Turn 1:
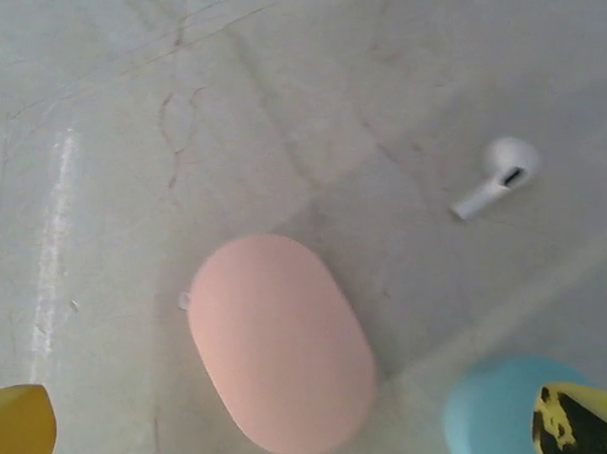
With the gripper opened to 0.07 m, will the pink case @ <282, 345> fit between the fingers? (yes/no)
Yes.
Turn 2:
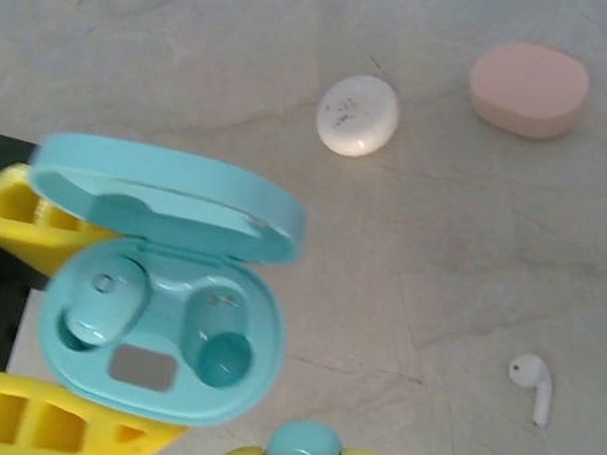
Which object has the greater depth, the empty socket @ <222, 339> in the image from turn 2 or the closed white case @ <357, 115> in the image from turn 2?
Looks like the closed white case.
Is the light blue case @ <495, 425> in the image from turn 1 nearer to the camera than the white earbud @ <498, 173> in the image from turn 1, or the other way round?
It's the light blue case.
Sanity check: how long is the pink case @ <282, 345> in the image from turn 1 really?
0.070 m.
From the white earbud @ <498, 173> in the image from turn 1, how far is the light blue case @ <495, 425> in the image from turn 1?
Straight line: 0.074 m.
